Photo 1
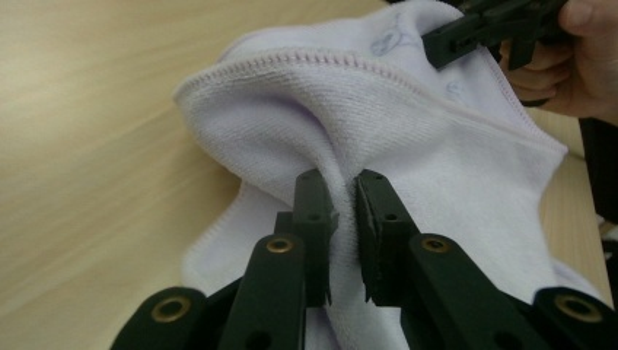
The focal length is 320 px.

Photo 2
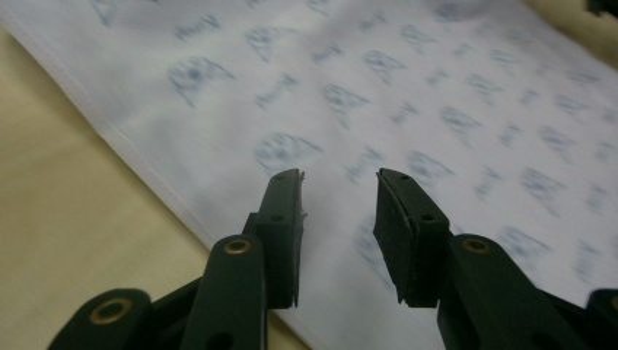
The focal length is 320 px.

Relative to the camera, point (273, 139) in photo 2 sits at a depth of 16.7 centimetres.
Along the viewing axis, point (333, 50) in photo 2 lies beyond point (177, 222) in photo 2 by 8.5 centimetres.
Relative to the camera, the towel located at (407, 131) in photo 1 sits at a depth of 12.2 centimetres.
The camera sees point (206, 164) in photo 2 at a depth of 14.7 centimetres.
